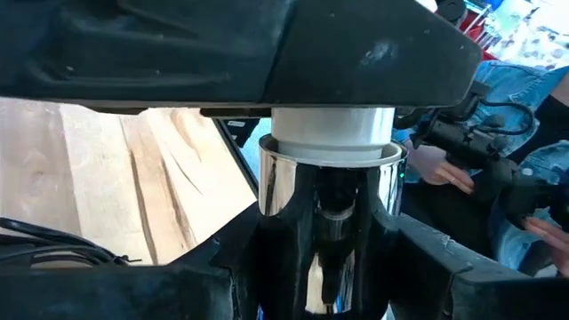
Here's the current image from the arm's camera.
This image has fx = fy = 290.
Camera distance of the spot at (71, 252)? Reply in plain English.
8.7 inches or so.

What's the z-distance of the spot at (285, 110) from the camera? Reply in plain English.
Maybe 2.8 inches.

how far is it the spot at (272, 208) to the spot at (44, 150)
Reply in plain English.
~11.5 inches

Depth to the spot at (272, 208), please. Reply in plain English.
About 3.0 inches.

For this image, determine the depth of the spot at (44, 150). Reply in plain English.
The depth is 10.5 inches.

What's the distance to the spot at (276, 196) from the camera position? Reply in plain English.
Around 2.9 inches.

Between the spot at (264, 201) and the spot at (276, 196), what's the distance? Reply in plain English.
0.2 inches

